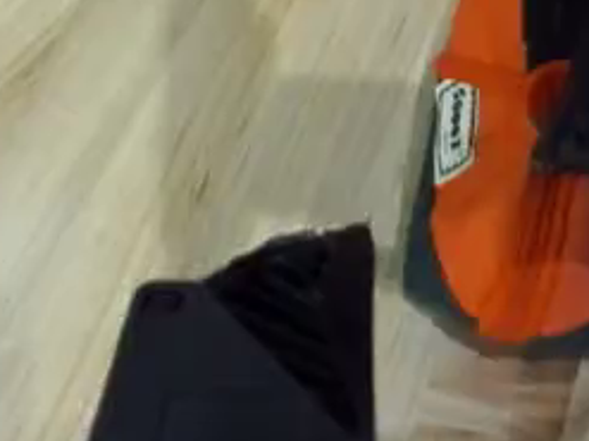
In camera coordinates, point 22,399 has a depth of 29.4 cm.
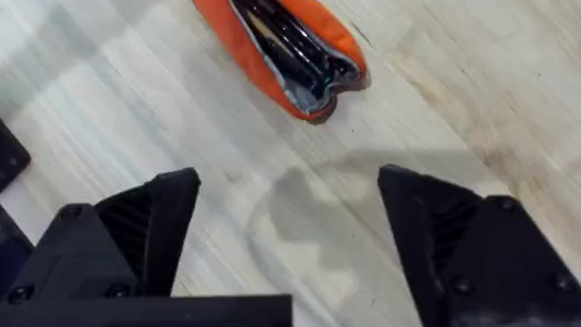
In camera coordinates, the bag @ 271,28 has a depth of 39.2 cm.
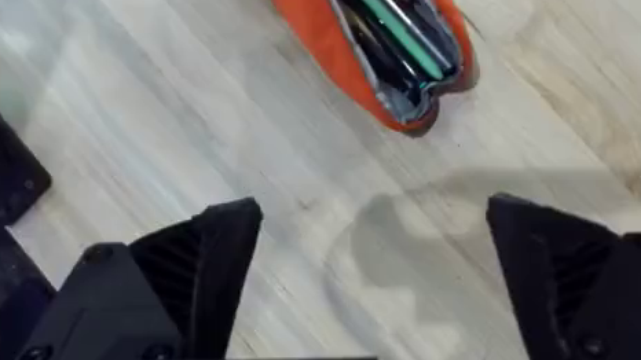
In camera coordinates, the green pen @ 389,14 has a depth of 37.5 cm.
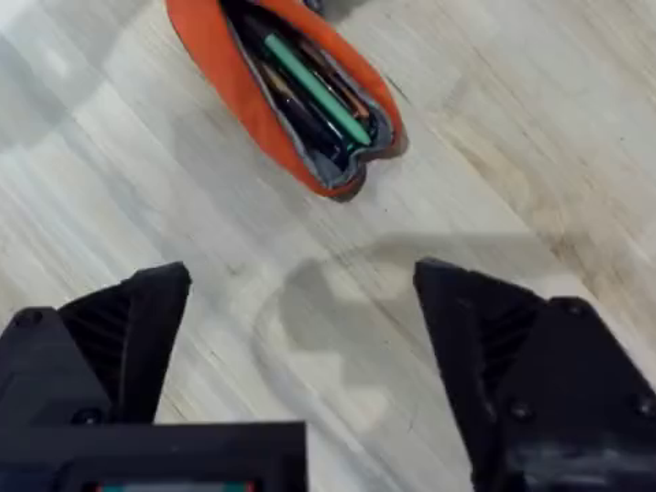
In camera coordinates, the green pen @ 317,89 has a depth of 38.2 cm.
